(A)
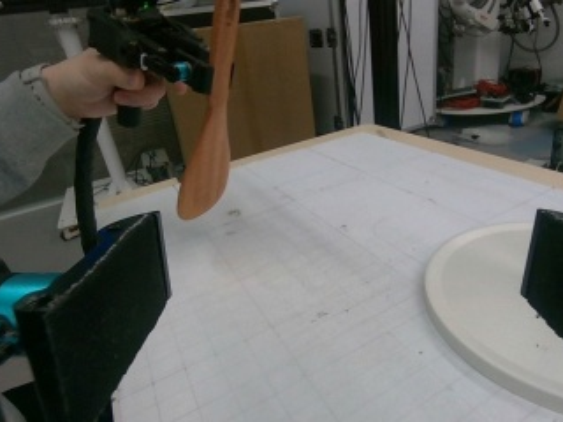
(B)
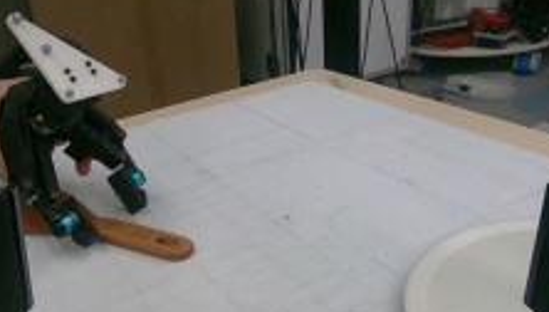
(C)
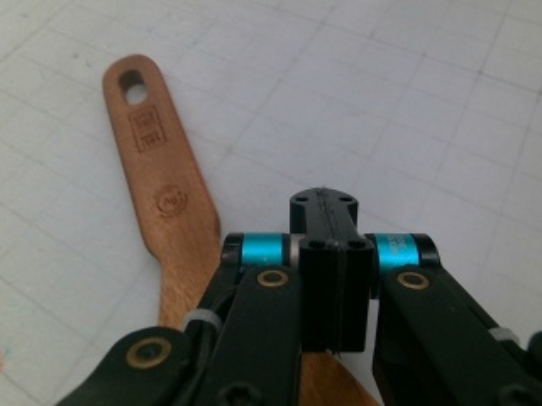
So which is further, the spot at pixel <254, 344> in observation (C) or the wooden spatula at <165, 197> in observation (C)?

The wooden spatula at <165, 197> in observation (C).

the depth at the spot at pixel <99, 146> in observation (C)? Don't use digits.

One hundred forty-eight millimetres.

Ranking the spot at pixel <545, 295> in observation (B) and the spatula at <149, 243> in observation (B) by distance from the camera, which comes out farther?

The spatula at <149, 243> in observation (B).

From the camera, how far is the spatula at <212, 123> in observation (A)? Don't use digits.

Three hundred forty-five millimetres.

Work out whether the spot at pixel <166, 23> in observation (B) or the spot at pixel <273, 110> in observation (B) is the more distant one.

The spot at pixel <166, 23> in observation (B).

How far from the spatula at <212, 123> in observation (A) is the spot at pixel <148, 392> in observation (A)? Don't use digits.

Two hundred twenty millimetres.

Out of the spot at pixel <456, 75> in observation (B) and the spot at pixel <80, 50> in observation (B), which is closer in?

The spot at pixel <80, 50> in observation (B).

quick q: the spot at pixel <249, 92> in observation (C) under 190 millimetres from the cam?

Yes.

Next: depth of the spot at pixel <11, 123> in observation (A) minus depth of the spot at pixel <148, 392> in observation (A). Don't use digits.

One hundred one millimetres.

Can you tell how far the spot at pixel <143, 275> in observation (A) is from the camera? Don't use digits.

Eighty millimetres.

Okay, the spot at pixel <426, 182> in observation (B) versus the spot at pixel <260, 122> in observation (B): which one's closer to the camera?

The spot at pixel <426, 182> in observation (B).

